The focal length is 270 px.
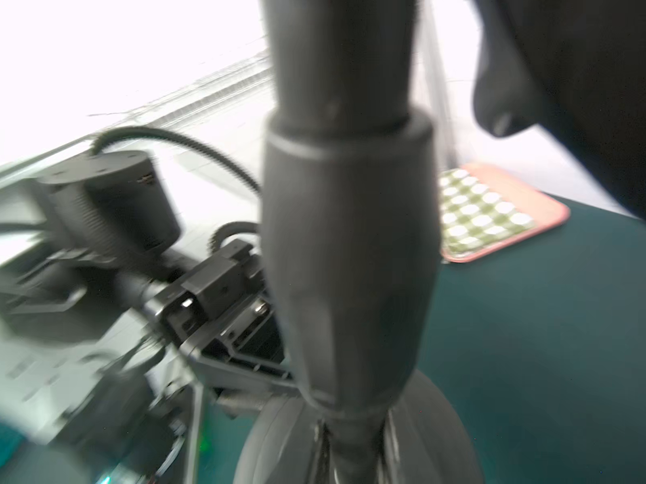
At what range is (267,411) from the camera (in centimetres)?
15.3

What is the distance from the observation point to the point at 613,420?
0.236 metres

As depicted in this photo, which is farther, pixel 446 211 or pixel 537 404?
pixel 446 211

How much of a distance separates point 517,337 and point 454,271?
144 millimetres

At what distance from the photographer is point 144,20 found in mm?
490

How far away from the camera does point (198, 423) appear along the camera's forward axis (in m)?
0.439

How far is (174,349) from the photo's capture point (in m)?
0.174

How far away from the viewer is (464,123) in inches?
24.63

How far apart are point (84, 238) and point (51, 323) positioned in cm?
7.2

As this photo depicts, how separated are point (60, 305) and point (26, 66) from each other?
19.79 inches

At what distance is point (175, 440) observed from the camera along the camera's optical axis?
41.9 cm

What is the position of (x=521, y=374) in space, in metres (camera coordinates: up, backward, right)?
(-0.143, -0.298, 0.232)

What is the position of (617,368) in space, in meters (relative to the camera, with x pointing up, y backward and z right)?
(-0.126, -0.262, 0.313)

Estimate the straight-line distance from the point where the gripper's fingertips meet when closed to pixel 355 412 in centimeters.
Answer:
3.6

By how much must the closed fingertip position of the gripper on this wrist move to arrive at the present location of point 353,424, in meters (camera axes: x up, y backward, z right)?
(0.009, 0.032, -0.002)

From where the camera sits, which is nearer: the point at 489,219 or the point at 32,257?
the point at 32,257

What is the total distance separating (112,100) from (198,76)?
15.4 centimetres

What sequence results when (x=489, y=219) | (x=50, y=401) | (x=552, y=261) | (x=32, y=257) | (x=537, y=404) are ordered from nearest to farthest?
1. (x=32, y=257)
2. (x=537, y=404)
3. (x=50, y=401)
4. (x=552, y=261)
5. (x=489, y=219)

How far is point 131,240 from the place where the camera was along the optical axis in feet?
0.630

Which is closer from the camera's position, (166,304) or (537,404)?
(166,304)

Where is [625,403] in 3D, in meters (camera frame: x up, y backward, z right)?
(-0.147, -0.240, 0.295)

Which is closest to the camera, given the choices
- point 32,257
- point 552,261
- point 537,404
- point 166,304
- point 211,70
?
point 166,304

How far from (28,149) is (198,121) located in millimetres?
282

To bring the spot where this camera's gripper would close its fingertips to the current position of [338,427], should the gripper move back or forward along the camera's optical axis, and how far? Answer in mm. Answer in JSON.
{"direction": "back", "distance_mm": 30}

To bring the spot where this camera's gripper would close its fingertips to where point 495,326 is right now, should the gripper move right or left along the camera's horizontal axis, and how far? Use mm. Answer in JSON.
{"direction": "right", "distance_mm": 228}

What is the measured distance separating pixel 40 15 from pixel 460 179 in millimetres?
816

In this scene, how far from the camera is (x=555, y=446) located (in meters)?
0.242
